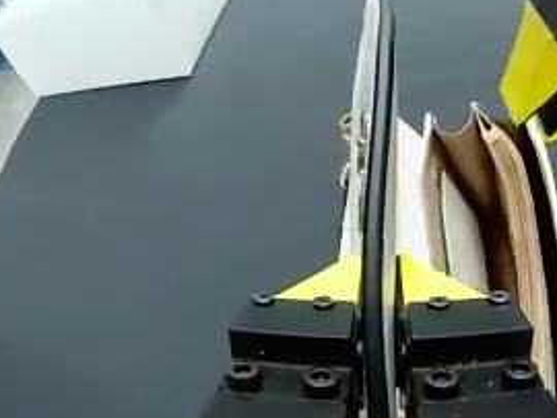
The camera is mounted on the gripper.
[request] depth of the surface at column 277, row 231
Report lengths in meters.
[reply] 0.359
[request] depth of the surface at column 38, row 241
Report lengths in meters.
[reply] 0.441
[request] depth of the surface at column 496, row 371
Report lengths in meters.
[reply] 0.073
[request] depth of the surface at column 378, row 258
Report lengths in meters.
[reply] 0.102
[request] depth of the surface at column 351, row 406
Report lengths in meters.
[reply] 0.076
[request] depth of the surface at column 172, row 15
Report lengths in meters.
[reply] 0.460
